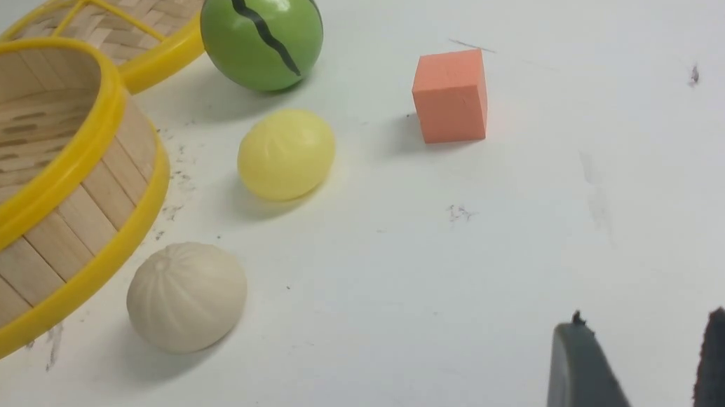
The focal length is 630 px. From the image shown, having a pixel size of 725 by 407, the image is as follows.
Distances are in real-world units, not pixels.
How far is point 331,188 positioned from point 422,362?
12.6cm

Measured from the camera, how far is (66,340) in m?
0.32

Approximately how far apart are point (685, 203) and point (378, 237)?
13.9 centimetres

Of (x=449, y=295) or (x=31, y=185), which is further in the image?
(x=31, y=185)

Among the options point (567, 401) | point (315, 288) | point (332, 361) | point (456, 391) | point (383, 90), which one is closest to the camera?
point (567, 401)

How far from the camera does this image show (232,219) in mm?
354

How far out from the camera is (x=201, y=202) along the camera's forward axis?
373 millimetres

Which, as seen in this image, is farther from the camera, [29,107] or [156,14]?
[156,14]

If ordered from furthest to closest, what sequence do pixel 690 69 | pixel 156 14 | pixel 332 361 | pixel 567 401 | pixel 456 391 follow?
1. pixel 156 14
2. pixel 690 69
3. pixel 332 361
4. pixel 456 391
5. pixel 567 401

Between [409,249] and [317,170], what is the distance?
7.3 cm

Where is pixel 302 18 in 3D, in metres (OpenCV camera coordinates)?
(-0.036, -0.112, 0.391)

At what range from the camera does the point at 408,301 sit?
0.28 meters

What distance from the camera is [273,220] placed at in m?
0.34

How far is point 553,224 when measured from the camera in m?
0.28

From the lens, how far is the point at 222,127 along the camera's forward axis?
42.6 centimetres

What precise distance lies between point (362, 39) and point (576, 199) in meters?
0.22

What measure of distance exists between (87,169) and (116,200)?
2.5 centimetres

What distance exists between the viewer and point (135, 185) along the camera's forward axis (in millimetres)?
353

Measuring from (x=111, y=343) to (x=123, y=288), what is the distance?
0.115 ft

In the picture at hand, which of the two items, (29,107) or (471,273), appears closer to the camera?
(471,273)

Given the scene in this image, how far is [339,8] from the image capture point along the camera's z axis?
19.76 inches

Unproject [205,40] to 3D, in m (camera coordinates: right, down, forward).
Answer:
(-0.095, -0.099, 0.396)

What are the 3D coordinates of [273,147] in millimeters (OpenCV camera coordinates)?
(-46, -29, 332)
